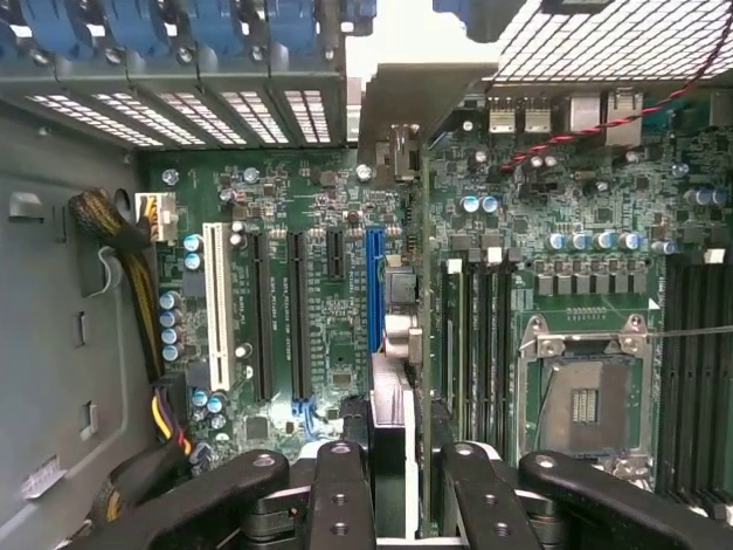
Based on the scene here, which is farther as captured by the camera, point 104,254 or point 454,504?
point 104,254

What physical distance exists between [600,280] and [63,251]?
251 millimetres

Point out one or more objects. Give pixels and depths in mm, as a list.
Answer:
- gpu [391, 414]: 123 mm
- green motherboard [308, 205]: 242 mm
- open CPU socket [582, 404]: 255 mm

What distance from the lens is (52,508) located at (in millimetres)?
165

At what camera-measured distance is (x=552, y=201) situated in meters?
0.246

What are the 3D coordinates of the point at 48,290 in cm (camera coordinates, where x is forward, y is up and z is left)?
(16.8, -0.6, 11.7)

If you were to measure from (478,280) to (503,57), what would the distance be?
11.1cm

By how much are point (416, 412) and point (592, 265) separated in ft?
0.558

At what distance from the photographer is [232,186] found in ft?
0.787

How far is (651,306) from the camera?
252 mm

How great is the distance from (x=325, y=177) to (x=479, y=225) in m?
0.085

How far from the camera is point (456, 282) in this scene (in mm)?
234

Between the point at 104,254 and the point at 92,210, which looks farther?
the point at 104,254

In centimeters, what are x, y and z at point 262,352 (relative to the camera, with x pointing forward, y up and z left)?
(24.3, -4.1, 5.5)

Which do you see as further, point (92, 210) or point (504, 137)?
point (504, 137)

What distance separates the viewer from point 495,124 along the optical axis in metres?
0.225

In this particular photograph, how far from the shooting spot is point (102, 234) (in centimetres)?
17.4

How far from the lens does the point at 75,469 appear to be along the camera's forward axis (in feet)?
0.588
